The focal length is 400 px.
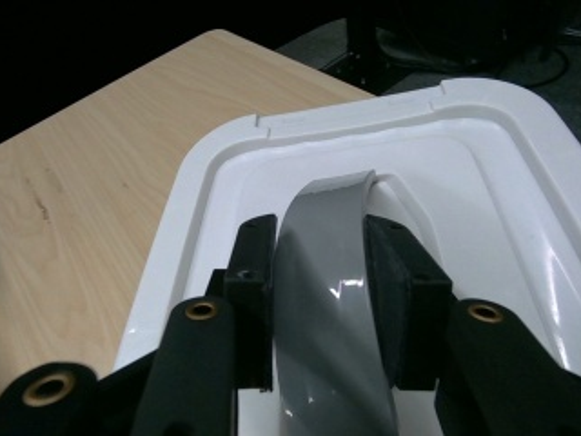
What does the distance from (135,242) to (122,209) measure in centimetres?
4.9

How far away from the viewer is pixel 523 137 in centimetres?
16.4

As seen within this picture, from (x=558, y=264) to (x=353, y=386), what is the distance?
86mm

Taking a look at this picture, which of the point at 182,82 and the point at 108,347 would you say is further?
the point at 182,82

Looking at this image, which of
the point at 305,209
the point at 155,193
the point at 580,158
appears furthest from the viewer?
the point at 155,193

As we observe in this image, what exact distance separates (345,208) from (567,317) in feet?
0.22

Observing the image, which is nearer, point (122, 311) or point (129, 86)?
point (122, 311)

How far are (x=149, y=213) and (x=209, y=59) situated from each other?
0.28 meters

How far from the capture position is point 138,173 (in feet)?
1.35

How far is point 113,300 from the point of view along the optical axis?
31.2 cm

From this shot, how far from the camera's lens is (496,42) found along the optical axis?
1.48 metres

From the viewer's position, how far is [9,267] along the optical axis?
358mm

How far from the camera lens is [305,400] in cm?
7.6

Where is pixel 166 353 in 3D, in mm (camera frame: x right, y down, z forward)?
(-18, 20, 58)

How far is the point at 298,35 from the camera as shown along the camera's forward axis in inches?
61.38

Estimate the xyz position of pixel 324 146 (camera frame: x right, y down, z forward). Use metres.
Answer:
(0.016, -0.034, 0.189)

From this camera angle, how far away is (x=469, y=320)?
6.7 cm
